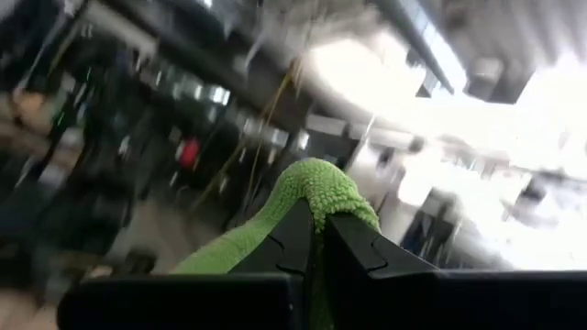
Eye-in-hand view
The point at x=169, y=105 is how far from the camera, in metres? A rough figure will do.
around 3.73m
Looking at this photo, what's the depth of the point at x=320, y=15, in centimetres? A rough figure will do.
around 294cm
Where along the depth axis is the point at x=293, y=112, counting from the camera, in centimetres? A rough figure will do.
around 435cm
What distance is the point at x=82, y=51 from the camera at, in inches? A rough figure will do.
around 127in
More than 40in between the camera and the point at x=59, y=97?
yep
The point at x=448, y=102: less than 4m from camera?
yep
